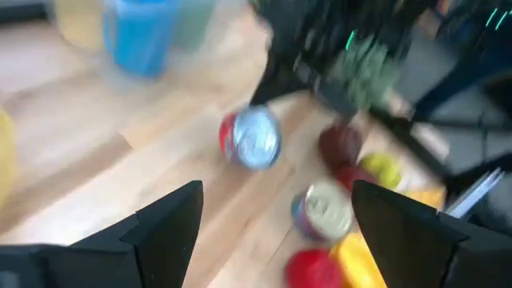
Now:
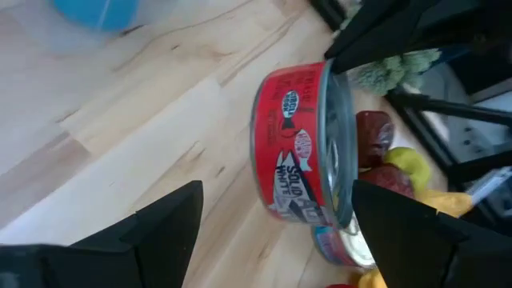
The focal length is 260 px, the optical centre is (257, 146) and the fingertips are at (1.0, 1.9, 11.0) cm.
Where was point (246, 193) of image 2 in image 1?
[236, 178]
